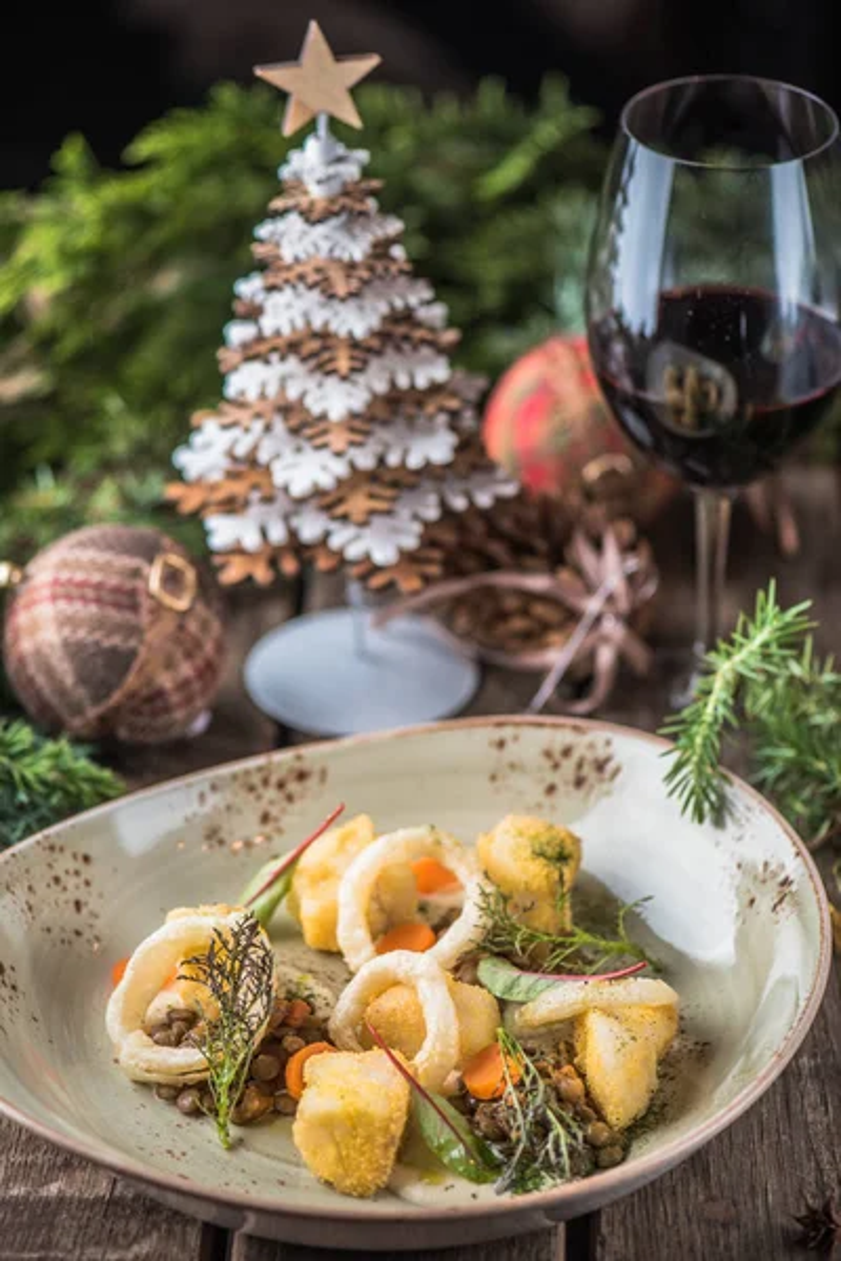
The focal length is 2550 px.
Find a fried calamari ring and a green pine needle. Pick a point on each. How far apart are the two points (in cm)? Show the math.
Fried calamari ring: at (154, 1001), depth ≈ 76.4 cm
Green pine needle: at (728, 696), depth ≈ 82.8 cm
Difference across the image ≈ 20.1 cm
Depth difference = 82.8 - 76.4 = 6.4 cm
Straight-line distance = √(difference across the image² + depth difference²) = √(20.1² + 6.4²) = 21.1 cm
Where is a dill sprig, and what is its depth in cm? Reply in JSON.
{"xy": [232, 1009], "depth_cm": 72.9}
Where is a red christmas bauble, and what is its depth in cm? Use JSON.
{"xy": [568, 433], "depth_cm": 104.3}
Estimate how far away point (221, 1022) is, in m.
0.735
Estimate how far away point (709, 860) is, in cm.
81.7
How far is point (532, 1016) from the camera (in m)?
0.750
